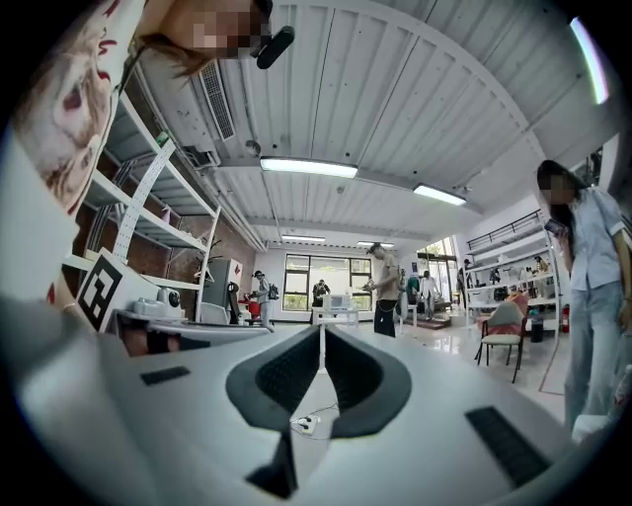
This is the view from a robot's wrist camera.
Going straight from the surface at <402, 171> to the surface at <315, 117> covers 1.56 m.
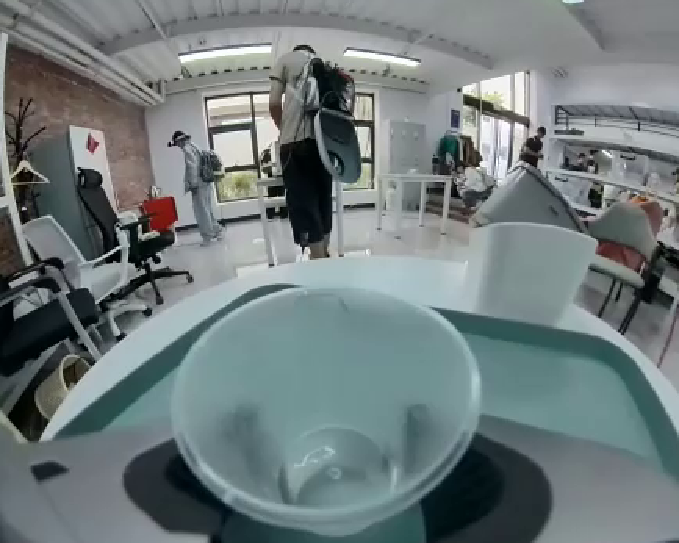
Going straight from the surface at <349, 194> to the surface at <222, 158> covers 2.83 m.
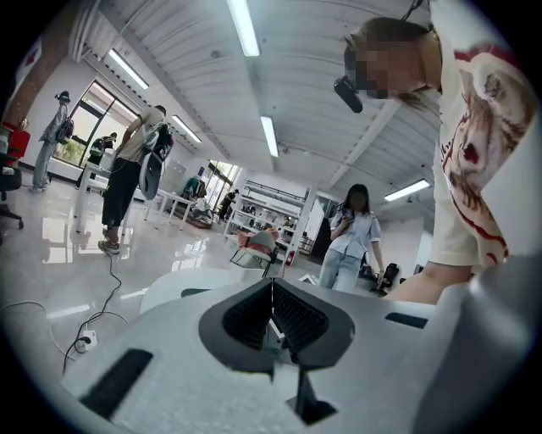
Going straight from the surface at <207, 144> to the surface at <378, 190> covers 5.76 m.
